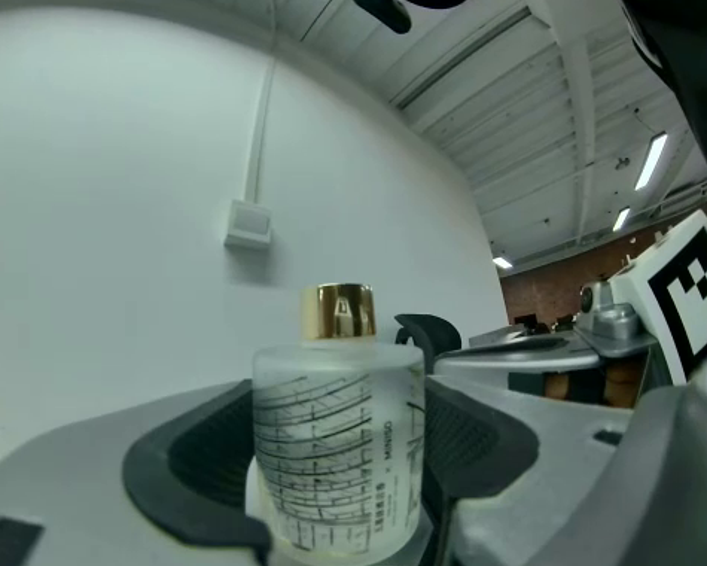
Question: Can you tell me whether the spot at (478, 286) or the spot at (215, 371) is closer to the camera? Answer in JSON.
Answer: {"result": "spot at (215, 371)"}

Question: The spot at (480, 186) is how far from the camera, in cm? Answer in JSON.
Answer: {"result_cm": 221.3}

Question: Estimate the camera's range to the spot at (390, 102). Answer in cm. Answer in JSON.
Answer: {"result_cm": 127.0}

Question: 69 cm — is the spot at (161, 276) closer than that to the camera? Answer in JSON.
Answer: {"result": true}

